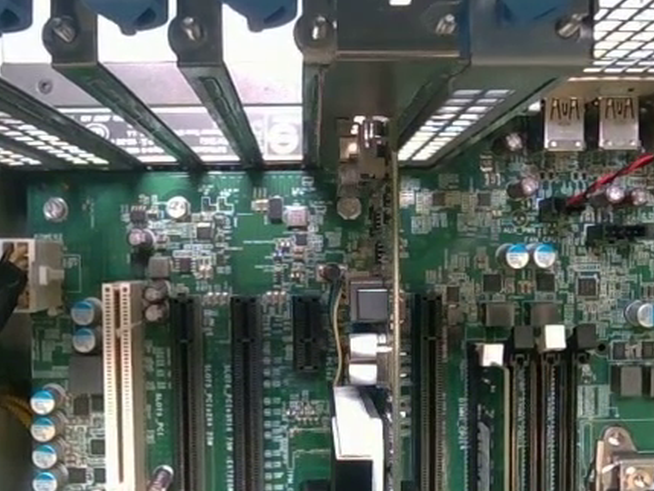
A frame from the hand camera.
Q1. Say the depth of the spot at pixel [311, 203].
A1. 8.2 in

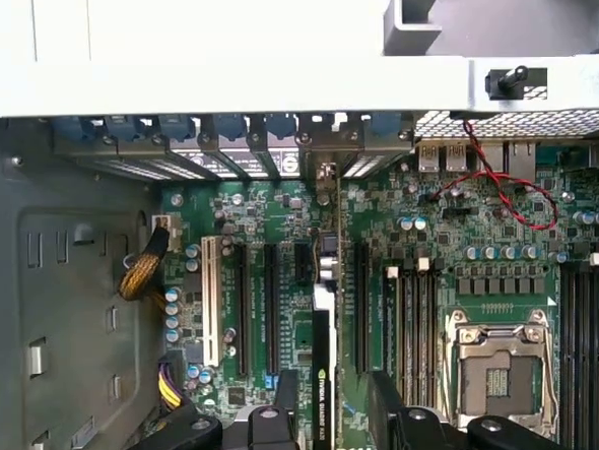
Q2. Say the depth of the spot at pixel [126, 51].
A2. 11.8 in

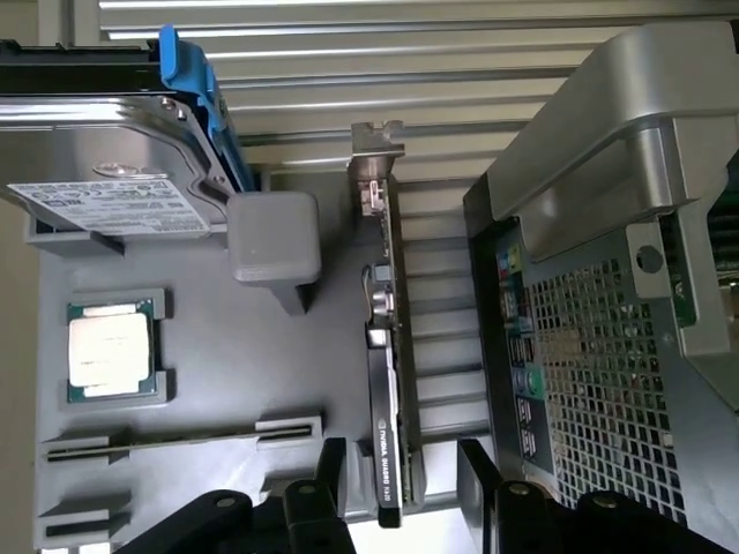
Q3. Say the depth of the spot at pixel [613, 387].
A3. 6.9 in

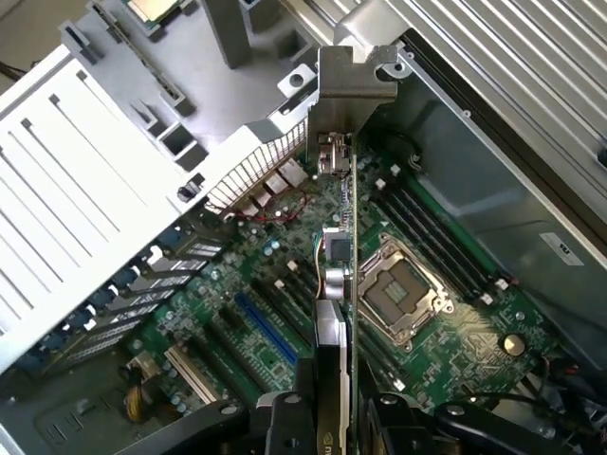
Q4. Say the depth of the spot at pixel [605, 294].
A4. 9.8 in

